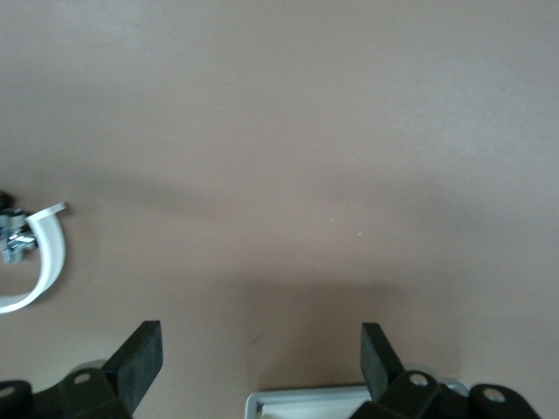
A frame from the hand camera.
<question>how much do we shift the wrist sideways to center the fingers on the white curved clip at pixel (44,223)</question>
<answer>0.239 m left to line up with the white curved clip at pixel (44,223).</answer>
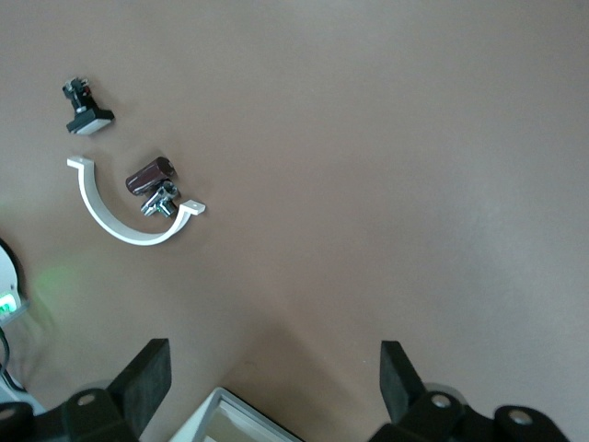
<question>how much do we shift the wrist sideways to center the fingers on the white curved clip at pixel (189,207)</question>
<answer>0.132 m left to line up with the white curved clip at pixel (189,207).</answer>
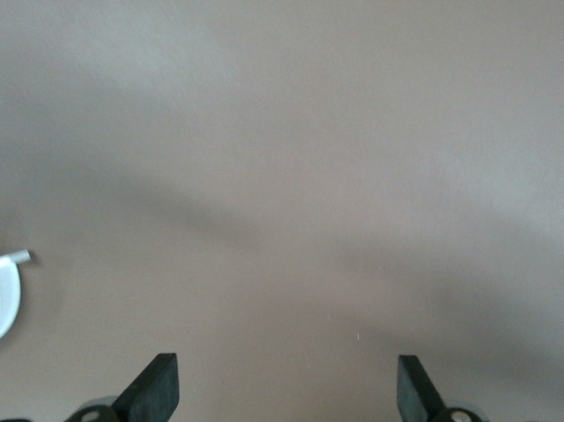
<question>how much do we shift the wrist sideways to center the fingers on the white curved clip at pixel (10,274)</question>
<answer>0.269 m left to line up with the white curved clip at pixel (10,274).</answer>
